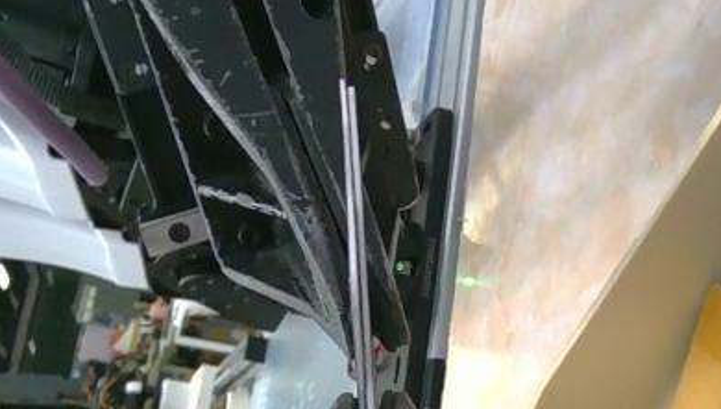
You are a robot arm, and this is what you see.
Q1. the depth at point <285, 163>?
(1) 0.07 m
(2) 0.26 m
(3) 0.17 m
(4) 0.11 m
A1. (3) 0.17 m

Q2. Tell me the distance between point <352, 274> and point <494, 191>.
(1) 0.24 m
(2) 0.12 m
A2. (1) 0.24 m

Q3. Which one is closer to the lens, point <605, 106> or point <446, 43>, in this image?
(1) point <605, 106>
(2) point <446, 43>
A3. (1) point <605, 106>

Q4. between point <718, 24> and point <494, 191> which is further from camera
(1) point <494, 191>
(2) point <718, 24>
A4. (1) point <494, 191>

